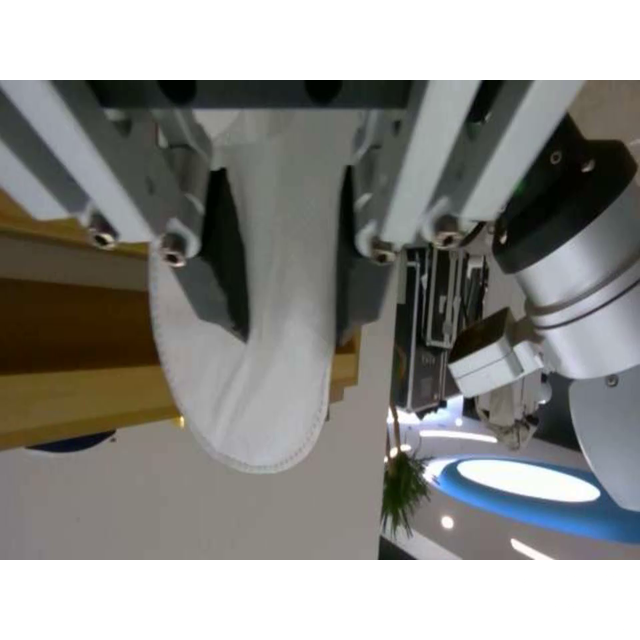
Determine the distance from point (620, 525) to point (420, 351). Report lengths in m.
That's roughly 3.05 m.
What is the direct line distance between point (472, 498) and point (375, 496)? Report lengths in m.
Approximately 2.81 m.
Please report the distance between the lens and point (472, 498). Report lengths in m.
It's 4.26 m away.
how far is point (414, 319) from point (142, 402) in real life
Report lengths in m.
Around 2.47 m, point to point.
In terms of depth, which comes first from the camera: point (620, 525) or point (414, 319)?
Point (414, 319) is in front.
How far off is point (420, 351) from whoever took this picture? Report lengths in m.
3.13 m from the camera.
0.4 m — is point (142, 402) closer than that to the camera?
no
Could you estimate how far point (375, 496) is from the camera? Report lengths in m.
That's 2.16 m.
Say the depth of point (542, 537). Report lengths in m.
Around 3.79 m.
